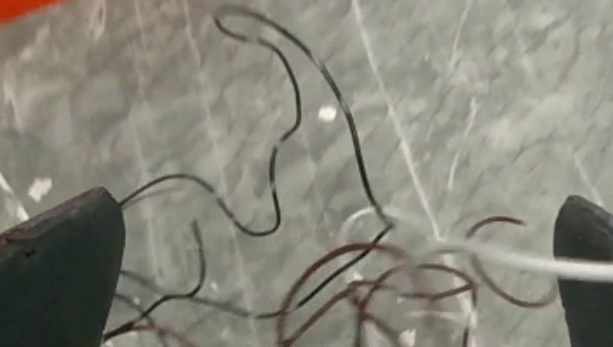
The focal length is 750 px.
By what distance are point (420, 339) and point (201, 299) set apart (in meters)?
0.080

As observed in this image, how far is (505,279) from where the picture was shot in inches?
11.51

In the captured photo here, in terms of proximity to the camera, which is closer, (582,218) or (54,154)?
(582,218)

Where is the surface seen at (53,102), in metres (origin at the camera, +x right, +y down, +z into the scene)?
(-0.095, -0.027, 0.290)

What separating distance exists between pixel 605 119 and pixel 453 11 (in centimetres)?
8.5

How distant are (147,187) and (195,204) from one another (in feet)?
0.062

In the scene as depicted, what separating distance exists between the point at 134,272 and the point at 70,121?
2.52 inches

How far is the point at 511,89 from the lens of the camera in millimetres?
330

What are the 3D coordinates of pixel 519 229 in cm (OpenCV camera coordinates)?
(8.7, 2.2, 30.2)

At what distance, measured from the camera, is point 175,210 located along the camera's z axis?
0.921 ft

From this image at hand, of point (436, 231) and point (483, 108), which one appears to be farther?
point (483, 108)

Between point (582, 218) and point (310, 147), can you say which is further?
point (310, 147)

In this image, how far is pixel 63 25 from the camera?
304mm

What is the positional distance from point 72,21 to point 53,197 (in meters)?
0.075

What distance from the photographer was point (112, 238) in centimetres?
15.0

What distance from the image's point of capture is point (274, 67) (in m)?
0.313

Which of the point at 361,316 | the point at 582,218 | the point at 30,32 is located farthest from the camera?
the point at 30,32

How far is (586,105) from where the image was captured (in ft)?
1.096

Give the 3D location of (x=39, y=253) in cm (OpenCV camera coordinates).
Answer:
(-4.0, 1.2, 11.7)

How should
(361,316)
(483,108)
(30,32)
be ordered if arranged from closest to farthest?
(361,316) < (30,32) < (483,108)

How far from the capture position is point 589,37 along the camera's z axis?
13.81 inches

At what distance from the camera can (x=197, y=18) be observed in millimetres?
316

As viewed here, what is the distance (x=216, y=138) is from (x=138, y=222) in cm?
4.4
